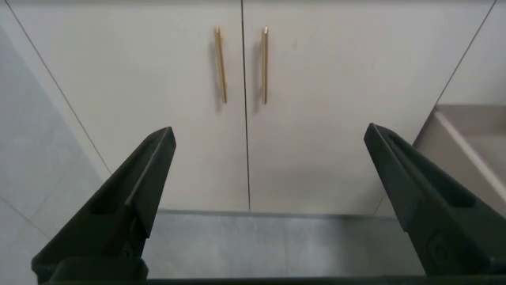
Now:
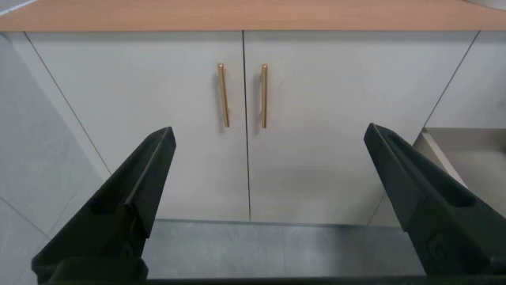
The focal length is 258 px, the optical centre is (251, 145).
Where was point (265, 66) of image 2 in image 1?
[265, 32]
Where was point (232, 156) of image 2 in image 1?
[230, 138]
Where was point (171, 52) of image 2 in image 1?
[164, 16]
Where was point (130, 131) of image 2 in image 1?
[122, 109]
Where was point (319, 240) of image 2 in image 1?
[321, 232]
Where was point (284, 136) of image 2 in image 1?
[285, 115]
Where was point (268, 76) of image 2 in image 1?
[268, 44]
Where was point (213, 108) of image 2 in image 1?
[210, 82]
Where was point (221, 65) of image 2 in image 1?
[218, 30]
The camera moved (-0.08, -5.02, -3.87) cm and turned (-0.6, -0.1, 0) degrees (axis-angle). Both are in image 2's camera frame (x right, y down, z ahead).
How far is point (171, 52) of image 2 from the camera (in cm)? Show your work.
Same point in image 1: (164, 16)
Lens distortion: small
Without the rotation = (164, 16) rotated by (0.6, 0.1, 0) degrees = (164, 13)
Disparity in y = 13 - 52 = -39 px
Pixels from centre = 13 - 145 = -132 px
Depth = (focal length * move down - pixels from centre * move ahead) / disparity = (258 * (-5.02) - (-132) * (-3.87)) / (-39) = (-1295.16 - 510.84) / (-39) = -1806 / (-39) = 46.3 cm
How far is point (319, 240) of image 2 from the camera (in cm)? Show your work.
Same point in image 1: (321, 232)
Lens distortion: small
Without the rotation = (321, 232) rotated by (0.6, 0.1, 0) degrees = (321, 229)
Disparity in y = 229 - 240 = -11 px
Pixels from centre = 229 - 145 = 84 px
Depth = (focal length * move down - pixels from centre * move ahead) / disparity = (258 * (-5.02) - 84 * (-3.87)) / (-11) = (-1295.16 - (-325.08)) / (-11) = -970.08 / (-11) = 88.2 cm
